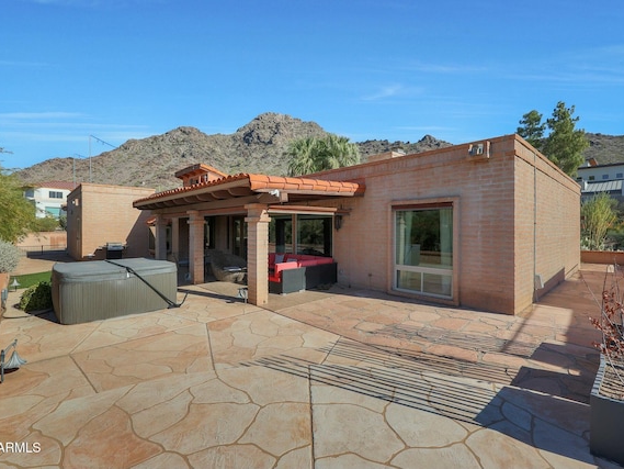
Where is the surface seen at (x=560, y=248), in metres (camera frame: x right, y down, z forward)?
(9.19, 0.53, 11.91)

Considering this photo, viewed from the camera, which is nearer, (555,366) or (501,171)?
(555,366)

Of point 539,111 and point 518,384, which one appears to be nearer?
point 518,384

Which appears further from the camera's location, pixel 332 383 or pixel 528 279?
pixel 528 279

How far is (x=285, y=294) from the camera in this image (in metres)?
9.48

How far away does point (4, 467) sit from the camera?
2.60 metres

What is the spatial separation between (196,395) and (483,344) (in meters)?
4.59

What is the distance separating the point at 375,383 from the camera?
402 centimetres

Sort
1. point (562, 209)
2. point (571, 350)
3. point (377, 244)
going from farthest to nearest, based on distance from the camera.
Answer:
point (562, 209)
point (377, 244)
point (571, 350)

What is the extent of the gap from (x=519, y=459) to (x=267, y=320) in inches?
198

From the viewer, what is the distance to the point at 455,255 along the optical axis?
26.7 feet

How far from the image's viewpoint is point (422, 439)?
2.92 metres

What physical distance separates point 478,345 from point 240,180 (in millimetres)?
5703

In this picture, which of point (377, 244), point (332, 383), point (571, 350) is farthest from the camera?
point (377, 244)

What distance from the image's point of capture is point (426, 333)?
6067 millimetres

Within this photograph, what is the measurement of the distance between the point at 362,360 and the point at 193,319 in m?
4.03

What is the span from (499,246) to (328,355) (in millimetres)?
4989

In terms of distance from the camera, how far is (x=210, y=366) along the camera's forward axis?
4.60 metres

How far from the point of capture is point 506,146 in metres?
7.31

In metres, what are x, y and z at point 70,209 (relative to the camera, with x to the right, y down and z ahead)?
(-18.01, -1.88, 24.16)

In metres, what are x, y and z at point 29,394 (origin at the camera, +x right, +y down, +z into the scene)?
(-3.33, 1.88, 3.81)

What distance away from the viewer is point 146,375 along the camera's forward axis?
4332 millimetres

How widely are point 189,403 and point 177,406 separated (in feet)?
0.41
